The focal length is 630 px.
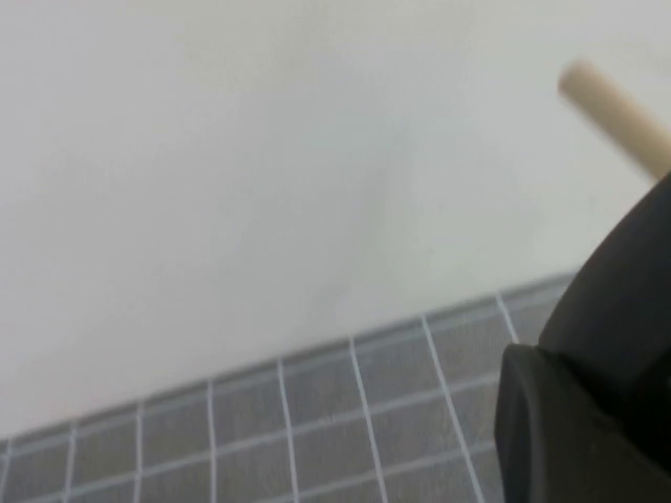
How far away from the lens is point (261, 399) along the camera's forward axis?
1.331 feet

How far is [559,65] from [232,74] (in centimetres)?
15.5

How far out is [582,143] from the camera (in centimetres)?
34.1

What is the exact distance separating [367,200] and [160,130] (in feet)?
0.373

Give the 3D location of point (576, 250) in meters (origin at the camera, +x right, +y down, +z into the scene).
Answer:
(0.153, -0.005, 0.396)

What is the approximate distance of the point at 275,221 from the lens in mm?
348

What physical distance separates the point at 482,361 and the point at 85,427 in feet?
0.871

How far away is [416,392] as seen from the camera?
1.246 ft

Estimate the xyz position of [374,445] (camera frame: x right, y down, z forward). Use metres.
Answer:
(0.026, 0.106, 0.363)

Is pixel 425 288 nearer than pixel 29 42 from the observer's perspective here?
No

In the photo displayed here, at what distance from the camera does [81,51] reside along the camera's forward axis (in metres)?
0.272

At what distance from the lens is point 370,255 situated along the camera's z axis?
0.375m

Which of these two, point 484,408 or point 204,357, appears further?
point 204,357

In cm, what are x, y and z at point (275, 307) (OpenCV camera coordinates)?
(-3.3, 3.0, 39.3)

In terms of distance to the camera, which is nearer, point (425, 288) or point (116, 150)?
point (116, 150)

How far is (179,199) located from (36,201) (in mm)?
70

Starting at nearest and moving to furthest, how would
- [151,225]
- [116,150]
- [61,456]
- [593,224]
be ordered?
[116,150] → [151,225] → [593,224] → [61,456]

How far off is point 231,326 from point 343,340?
0.075 meters

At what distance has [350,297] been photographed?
1.301ft

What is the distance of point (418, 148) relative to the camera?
0.328 m

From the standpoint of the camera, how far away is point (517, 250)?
0.389 meters

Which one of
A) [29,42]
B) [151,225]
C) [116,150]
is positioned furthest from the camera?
[151,225]

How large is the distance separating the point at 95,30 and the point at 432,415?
26.2 centimetres
